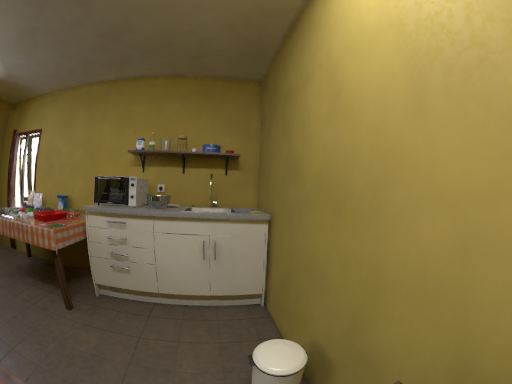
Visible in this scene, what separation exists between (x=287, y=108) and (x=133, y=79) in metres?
2.04

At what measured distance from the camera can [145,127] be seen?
6.551 ft

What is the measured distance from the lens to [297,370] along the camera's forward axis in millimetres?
583

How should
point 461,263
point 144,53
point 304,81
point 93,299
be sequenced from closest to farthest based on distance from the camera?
point 461,263 → point 304,81 → point 93,299 → point 144,53

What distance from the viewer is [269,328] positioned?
135.2 centimetres

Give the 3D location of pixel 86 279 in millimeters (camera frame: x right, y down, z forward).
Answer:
(-1977, 1021, 1576)

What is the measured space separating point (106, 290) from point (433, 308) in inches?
92.41

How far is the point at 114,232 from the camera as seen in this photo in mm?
1416

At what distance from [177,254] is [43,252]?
245.0cm

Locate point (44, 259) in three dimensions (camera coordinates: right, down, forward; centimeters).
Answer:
(-306.4, 97.8, 159.2)

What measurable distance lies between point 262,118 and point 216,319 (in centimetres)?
211.9

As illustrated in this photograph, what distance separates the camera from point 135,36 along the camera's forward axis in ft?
3.99

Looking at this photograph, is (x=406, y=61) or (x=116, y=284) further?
(x=116, y=284)

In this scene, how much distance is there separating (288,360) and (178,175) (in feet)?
6.51

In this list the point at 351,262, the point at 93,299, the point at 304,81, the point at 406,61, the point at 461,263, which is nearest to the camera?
the point at 461,263

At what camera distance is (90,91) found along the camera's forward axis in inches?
70.43

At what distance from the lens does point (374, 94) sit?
555 millimetres

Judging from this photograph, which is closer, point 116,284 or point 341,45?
point 341,45

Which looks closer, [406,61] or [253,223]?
[406,61]

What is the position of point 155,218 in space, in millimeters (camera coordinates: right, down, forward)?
(-833, 220, 1503)

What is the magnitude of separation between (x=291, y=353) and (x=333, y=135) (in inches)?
39.38

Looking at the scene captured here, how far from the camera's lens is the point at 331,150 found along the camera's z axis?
851mm

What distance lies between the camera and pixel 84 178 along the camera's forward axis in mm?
1819
